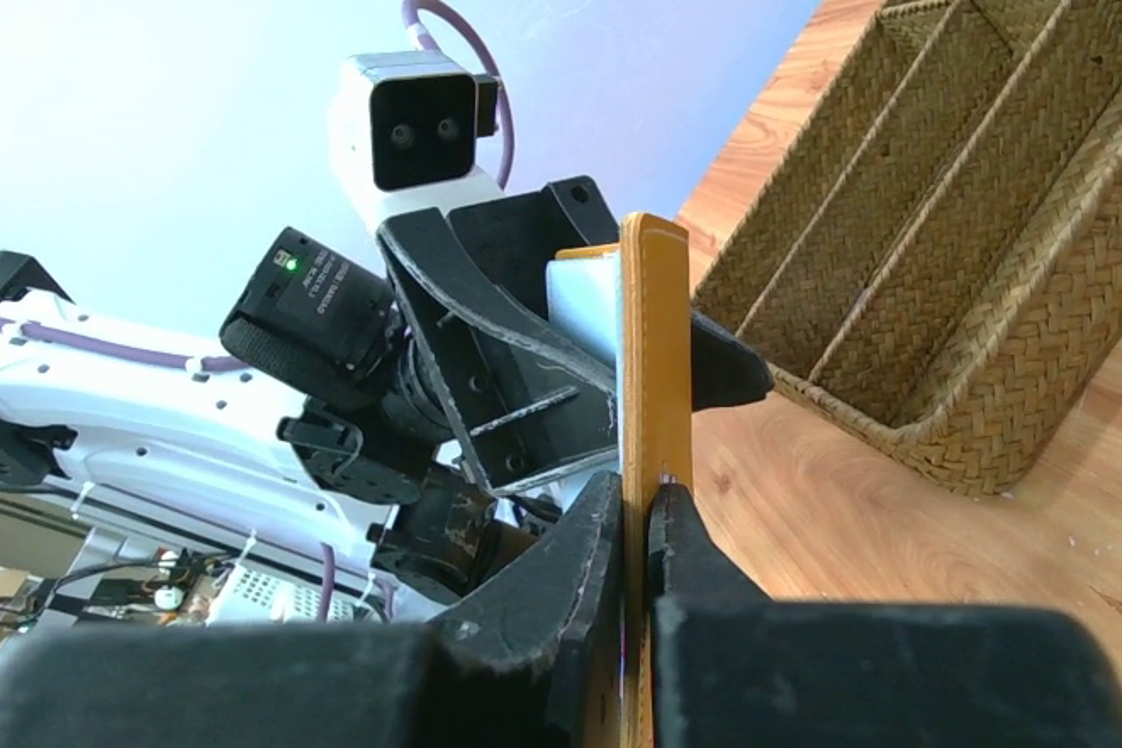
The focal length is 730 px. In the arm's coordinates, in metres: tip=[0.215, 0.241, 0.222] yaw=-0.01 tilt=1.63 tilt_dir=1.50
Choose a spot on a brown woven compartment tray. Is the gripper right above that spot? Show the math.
Brown woven compartment tray: at (966, 416)
Where the gripper would land: (1104, 746)
Offset right in the picture ~ 0.016 m (measured in the arm's xy plane; from this camera angle, the point appears left of the landing spot)
Offset up in the picture ~ 0.110 m
Picture right, in the arm's axes = (cos(yaw), sin(yaw)) = (cos(-0.01), sin(-0.01)) = (1.000, -0.010)
Picture up, in the arm's axes = (-sin(yaw), cos(yaw)) = (0.010, 1.000)
Move = offset right * picture right + offset up * picture up = 0.016 * (1.000, -0.010) + 0.110 * (0.010, 1.000) = (0.017, 0.110) m
Target = tip + move = (0.215, 0.241) + (0.017, 0.110) = (0.232, 0.351) m
Distance to move = sqrt(0.017**2 + 0.110**2) = 0.111 m
Lined up (within 0.02 m)? 0.111 >= 0.02, so no
